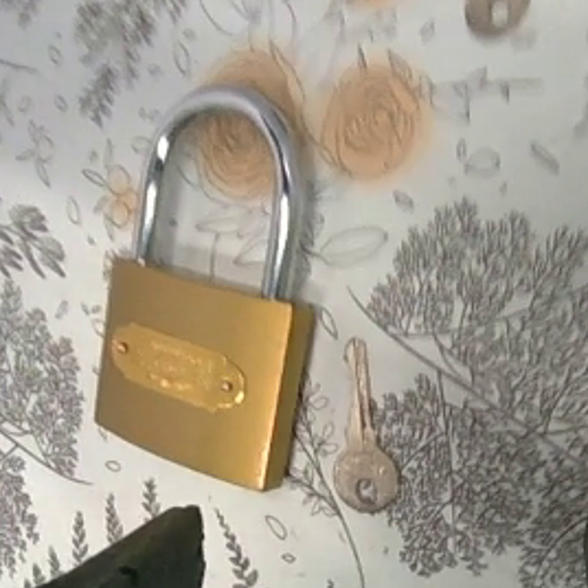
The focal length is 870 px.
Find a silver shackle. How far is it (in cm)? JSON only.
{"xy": [213, 99], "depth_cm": 22.8}
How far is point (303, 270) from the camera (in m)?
0.227
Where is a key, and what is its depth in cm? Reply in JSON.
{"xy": [365, 472], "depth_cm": 22.2}
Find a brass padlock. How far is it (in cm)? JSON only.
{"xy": [205, 358], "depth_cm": 22.6}
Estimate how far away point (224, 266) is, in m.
0.241
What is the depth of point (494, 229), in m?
0.197
